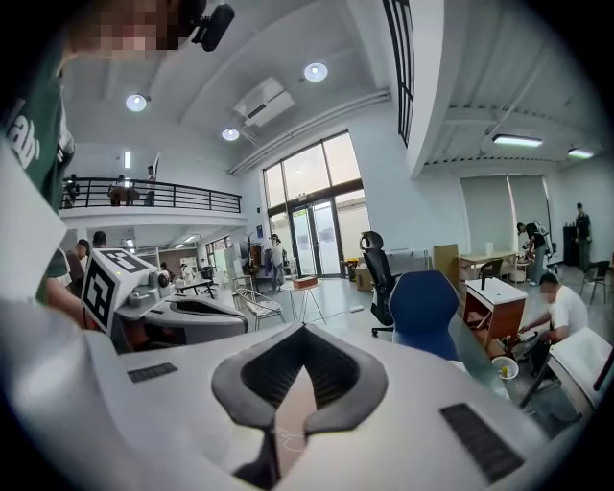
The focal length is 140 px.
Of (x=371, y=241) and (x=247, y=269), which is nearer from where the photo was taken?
(x=371, y=241)

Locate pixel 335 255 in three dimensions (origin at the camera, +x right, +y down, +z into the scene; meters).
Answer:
(0.827, 0.131, 4.201)

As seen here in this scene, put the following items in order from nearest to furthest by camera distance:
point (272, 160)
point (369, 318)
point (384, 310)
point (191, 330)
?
point (191, 330) < point (384, 310) < point (369, 318) < point (272, 160)

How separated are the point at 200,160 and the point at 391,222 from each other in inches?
236.11

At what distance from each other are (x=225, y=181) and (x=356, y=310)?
227.75 inches

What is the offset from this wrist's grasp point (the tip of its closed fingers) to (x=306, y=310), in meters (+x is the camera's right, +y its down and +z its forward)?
(-0.002, 0.971, 2.303)

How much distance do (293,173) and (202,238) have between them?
14.976 ft

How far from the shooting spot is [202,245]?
17.823ft

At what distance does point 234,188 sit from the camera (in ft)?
16.599

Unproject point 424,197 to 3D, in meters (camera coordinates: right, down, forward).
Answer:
(2.705, -1.249, 2.696)

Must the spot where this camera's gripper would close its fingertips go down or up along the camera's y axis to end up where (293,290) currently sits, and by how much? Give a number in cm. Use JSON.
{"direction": "down", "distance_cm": 35.8}

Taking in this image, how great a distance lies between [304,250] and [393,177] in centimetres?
326.6

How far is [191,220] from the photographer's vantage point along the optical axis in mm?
3491

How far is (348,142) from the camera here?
11.878 ft

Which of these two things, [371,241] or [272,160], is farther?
[272,160]

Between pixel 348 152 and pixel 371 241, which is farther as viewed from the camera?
pixel 348 152

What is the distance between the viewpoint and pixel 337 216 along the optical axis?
408.1 cm

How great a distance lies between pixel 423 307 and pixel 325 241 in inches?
142.81

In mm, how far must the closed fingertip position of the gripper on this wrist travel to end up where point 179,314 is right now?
136

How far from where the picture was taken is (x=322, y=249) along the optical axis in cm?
437.7

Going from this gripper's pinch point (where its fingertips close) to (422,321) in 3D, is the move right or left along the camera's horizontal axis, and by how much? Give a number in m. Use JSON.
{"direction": "right", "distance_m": 0.753}

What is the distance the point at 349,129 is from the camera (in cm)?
328.3

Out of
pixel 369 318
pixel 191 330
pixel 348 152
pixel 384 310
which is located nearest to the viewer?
pixel 191 330

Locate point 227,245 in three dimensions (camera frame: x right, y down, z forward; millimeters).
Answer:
(-3137, -206, 5336)

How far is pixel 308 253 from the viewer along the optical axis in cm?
460.9

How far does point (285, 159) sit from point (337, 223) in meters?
3.028

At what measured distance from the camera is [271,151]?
171.38 inches
